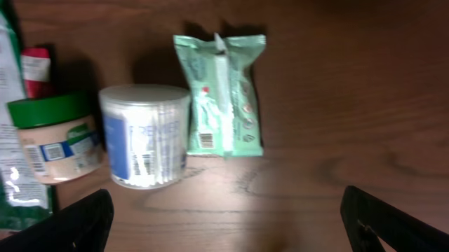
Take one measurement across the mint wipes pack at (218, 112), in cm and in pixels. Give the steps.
Real span ≈ 12.2 cm
Opposite edges: (217, 154), (220, 37)
Span in the image = √((220 − 217)² + (154 − 37)²) = 117 px
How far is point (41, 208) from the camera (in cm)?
30.0
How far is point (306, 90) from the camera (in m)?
0.240
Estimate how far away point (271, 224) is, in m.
0.293
